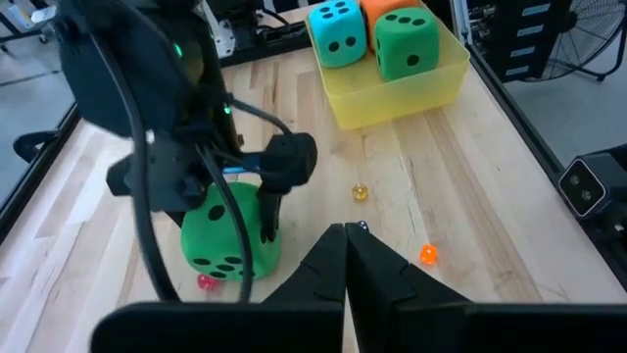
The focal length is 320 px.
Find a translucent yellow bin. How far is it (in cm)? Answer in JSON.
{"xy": [368, 101], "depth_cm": 41.4}
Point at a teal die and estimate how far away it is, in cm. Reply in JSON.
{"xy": [336, 19], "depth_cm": 48.8}
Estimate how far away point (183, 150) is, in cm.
22.5
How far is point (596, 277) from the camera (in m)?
0.273
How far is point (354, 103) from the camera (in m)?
0.413
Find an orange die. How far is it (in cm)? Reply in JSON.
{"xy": [429, 250], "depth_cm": 30.7}
